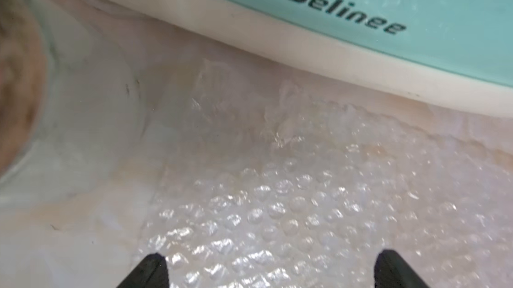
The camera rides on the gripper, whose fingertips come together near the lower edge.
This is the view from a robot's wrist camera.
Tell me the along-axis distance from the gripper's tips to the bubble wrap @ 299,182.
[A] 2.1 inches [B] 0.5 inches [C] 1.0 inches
A
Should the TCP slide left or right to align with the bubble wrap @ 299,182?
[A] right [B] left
A
